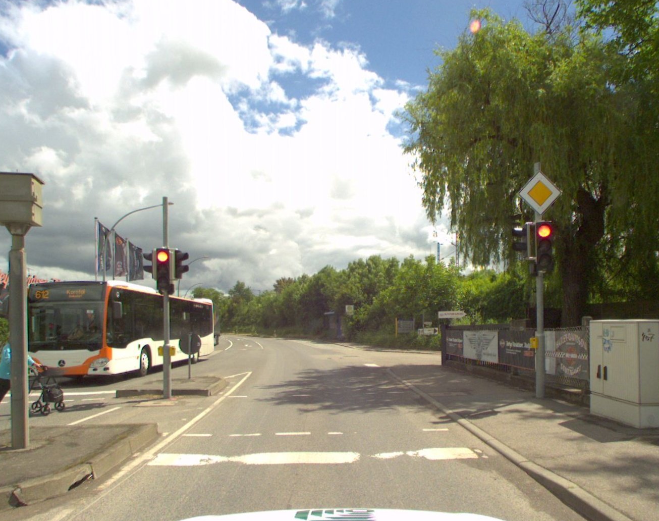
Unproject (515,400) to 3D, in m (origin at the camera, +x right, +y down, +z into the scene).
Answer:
(3.34, 2.47, 8.51)

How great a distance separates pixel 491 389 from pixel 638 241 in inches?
395

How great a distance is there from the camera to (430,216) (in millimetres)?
16137

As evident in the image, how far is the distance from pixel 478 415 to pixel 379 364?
38.3 feet

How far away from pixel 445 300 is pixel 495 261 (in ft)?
54.4

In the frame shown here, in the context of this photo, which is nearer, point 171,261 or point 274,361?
point 171,261

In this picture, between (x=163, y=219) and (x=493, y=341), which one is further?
(x=493, y=341)

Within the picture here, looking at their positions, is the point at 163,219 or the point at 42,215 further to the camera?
the point at 163,219

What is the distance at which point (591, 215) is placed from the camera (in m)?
18.7

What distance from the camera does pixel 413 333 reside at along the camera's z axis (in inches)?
1337

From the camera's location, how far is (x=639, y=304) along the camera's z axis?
17310 mm

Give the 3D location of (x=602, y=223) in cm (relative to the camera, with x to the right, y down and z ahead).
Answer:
(1030, -129, 1880)

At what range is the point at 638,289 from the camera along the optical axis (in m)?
20.5

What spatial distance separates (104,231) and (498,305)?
88.7 feet

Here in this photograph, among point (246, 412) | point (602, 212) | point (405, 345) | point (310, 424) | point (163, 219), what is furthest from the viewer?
point (405, 345)

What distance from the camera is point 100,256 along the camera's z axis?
29.6m

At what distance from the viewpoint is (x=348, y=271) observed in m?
56.3

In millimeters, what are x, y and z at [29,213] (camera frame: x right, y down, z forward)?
(-3348, -497, 5569)

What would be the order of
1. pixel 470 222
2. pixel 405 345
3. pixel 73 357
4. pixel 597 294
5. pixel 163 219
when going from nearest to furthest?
pixel 163 219 → pixel 73 357 → pixel 470 222 → pixel 597 294 → pixel 405 345

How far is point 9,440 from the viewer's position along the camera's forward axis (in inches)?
221

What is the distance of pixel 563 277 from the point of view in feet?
64.7

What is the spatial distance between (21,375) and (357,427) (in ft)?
14.4

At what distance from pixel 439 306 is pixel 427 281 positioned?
1.99 metres
